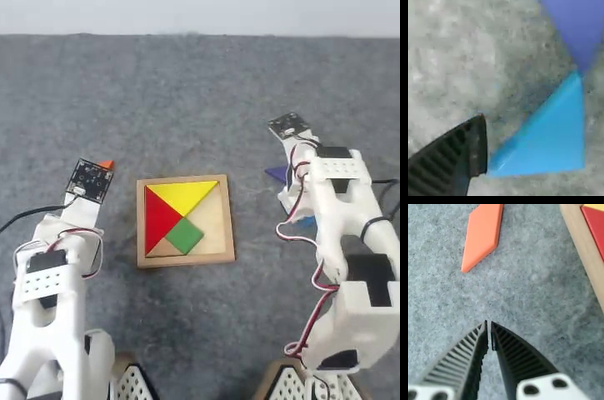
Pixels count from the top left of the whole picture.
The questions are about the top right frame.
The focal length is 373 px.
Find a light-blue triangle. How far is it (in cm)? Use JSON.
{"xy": [553, 140], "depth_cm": 12.4}
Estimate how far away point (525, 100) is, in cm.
12.4
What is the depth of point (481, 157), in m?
0.123
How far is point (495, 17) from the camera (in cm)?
11.4
